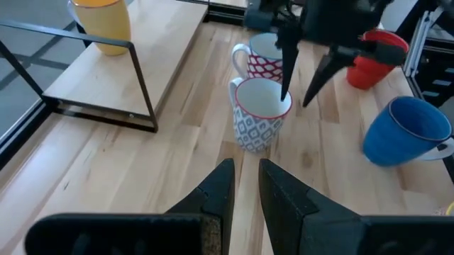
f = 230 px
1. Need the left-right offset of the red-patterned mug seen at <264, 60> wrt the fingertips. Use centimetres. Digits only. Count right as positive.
5.2
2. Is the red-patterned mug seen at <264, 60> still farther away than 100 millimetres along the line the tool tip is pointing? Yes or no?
Yes
